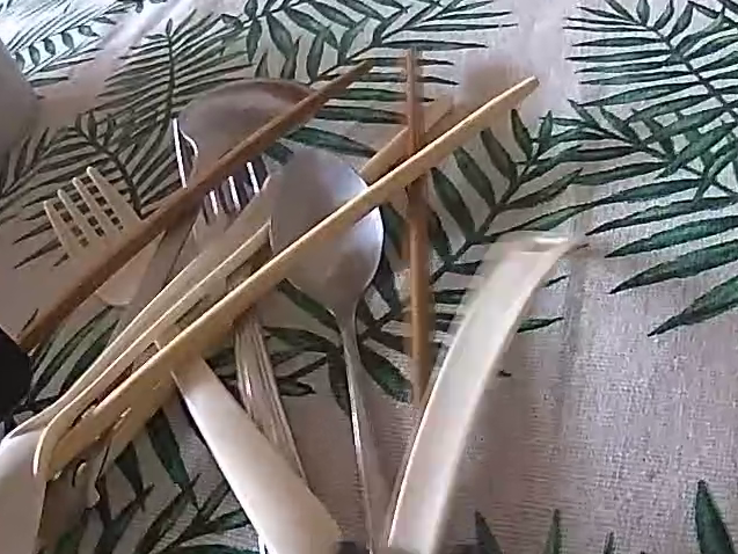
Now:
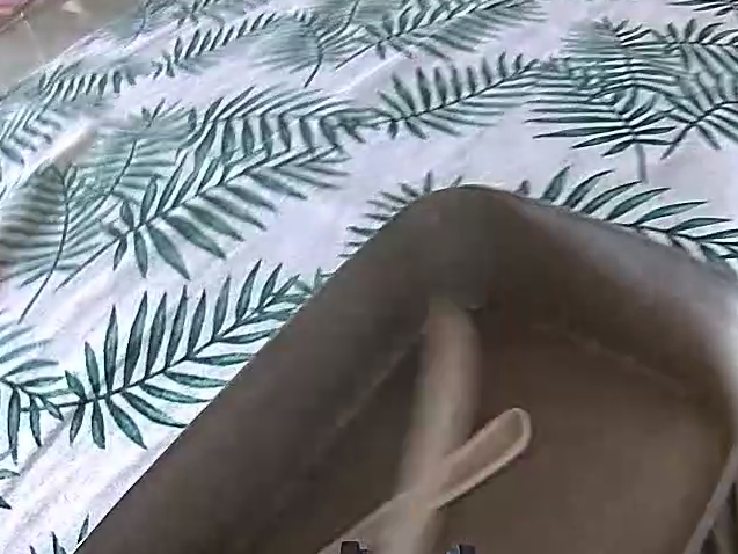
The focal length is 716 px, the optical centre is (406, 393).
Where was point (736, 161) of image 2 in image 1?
out of view
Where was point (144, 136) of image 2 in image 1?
out of view
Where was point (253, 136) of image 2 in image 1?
out of view
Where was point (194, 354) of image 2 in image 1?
out of view
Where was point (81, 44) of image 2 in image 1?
out of view
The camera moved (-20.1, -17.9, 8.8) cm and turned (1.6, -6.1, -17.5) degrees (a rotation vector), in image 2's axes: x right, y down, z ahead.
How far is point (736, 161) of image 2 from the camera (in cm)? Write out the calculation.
In image 1: out of view, so can't triangulate
Depth ≈ 30.2 cm
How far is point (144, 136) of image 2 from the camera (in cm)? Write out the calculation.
In image 1: out of view, so can't triangulate
Depth ≈ 38.0 cm
